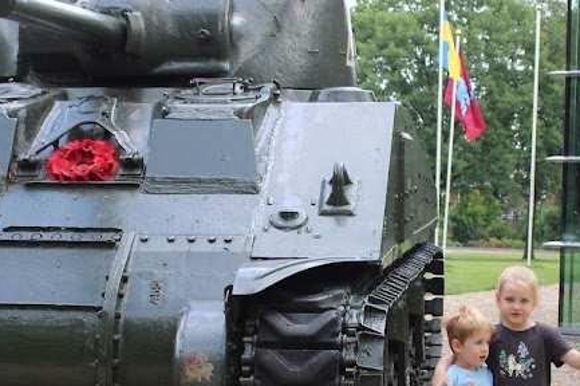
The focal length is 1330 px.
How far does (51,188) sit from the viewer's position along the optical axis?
6531 mm

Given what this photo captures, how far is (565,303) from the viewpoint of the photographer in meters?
15.9

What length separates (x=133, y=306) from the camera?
586 centimetres

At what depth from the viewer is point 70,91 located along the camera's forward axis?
24.1ft

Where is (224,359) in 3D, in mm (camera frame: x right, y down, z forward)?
(-275, 699, 5559)

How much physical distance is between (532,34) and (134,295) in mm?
49504

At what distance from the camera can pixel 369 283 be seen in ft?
20.7

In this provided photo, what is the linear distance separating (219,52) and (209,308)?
227cm

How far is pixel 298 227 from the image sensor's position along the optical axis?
6.10 metres

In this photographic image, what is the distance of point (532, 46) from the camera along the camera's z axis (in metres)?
53.2

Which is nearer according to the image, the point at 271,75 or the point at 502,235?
the point at 271,75

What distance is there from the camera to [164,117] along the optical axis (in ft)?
22.4

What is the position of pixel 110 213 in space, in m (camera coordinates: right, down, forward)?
(-0.85, 0.10, 6.32)

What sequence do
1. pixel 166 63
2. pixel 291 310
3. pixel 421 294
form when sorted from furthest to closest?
1. pixel 421 294
2. pixel 166 63
3. pixel 291 310

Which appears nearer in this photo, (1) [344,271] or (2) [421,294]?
(1) [344,271]

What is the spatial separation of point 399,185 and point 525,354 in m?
1.35

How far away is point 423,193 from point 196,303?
151 inches

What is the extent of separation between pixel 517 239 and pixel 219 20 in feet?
143

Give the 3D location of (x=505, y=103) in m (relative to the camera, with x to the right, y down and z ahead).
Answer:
(8.24, -3.40, 50.73)

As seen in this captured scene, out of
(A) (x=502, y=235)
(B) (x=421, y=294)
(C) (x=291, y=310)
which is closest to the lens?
(C) (x=291, y=310)

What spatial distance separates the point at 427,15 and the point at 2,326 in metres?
48.0

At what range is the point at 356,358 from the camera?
5.50 m

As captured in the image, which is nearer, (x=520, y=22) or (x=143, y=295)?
(x=143, y=295)
